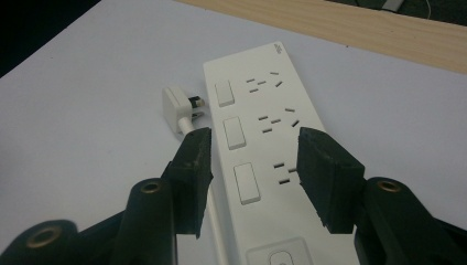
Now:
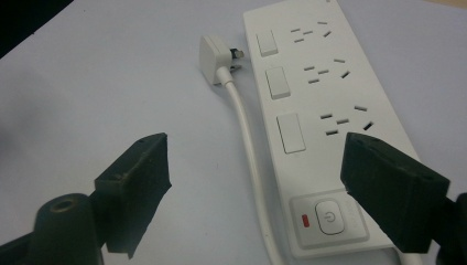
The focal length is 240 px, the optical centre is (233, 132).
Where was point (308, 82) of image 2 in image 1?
[262, 131]
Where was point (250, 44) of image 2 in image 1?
[209, 95]
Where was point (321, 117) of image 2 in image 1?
[274, 166]
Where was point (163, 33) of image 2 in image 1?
[129, 80]
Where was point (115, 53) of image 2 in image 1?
[81, 101]
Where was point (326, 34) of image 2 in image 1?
[278, 84]
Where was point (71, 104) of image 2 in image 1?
[33, 155]
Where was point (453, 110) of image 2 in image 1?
[391, 152]
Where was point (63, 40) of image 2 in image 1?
[28, 87]
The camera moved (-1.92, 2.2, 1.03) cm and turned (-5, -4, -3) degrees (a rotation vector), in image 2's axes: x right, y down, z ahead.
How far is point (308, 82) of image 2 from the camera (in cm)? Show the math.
In image 1: (262, 131)
Lens distortion: small
Without the rotation = (262, 131) rotated by (5, 4, 3) degrees = (280, 112)
Disparity in y = 112 − 82 = 30 px
Pixels from centre = 112 − 132 = -20 px
Depth = (focal length × move down − pixels from centre × move ahead) / disparity = (240 × 2.2 − (-20) × 1.03) / 30 = (528 − (-20.6)) / 30 = 548.6 / 30 = 18.3 cm
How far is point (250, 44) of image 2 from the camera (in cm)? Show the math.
In image 1: (209, 95)
Lens distortion: small
Without the rotation = (209, 95) rotated by (5, 4, 3) degrees = (228, 73)
Disparity in y = 73 − 44 = 29 px
Pixels from centre = 73 − 132 = -59 px
Depth = (focal length × move down − pixels from centre × move ahead) / disparity = (240 × 2.2 − (-59) × 1.03) / 29 = (528 − (-60.77)) / 29 = 588.77 / 29 = 20.3 cm
